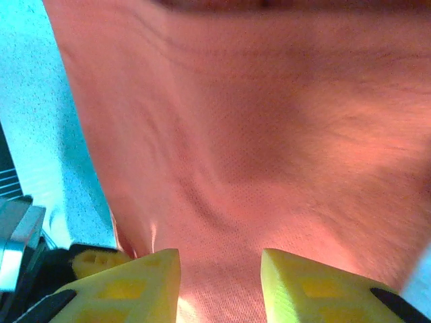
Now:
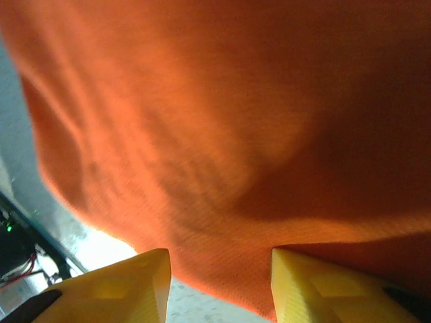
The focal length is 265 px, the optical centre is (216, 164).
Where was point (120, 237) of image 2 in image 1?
hidden
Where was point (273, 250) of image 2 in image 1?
on the gripper
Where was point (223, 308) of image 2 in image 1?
out of view
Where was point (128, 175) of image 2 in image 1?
hidden
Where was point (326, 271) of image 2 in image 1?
on the gripper
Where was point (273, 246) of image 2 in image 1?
on the gripper
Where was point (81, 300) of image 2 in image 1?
on the gripper
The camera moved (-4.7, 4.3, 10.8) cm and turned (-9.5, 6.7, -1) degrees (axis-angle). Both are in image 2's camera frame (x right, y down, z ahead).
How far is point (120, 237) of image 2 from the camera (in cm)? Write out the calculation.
In image 1: hidden, so can't triangulate
Depth ~ 15.4 cm
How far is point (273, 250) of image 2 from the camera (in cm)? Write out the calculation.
In image 1: it moves with the camera, so can't triangulate
Depth ~ 8.9 cm
